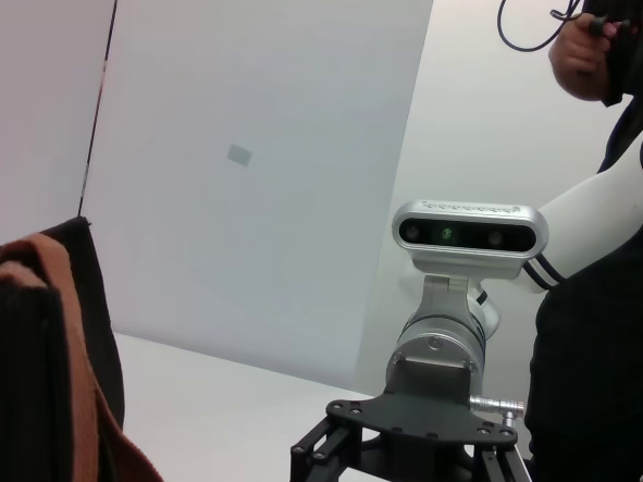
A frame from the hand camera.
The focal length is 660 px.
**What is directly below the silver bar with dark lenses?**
the robot's wrist and black gripper

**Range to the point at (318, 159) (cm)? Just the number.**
89.3

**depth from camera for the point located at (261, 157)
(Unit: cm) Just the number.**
89.9

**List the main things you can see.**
robot arm, camera, gripper, person, cable, white panels, black and brown fabric

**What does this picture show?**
A robot arm with a silver camera and a black gripper stands in front of white panels, with a person in dark clothes at the right and black and brown fabric at the left.

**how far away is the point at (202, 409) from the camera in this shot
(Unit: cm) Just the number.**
71.4

